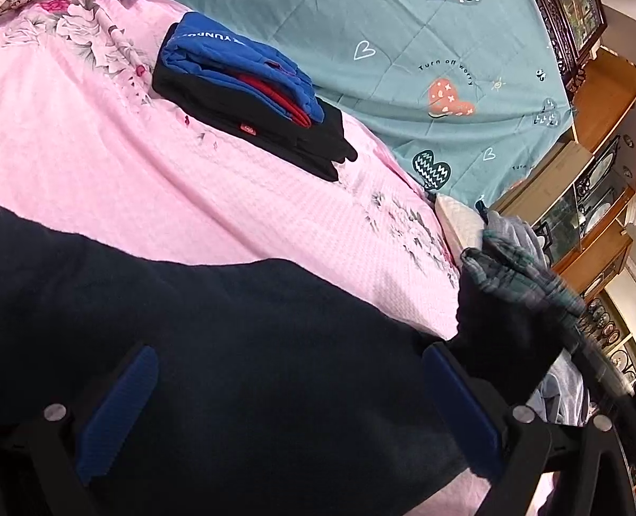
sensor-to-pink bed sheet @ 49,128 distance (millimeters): 151
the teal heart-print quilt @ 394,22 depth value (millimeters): 506
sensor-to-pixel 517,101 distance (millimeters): 718
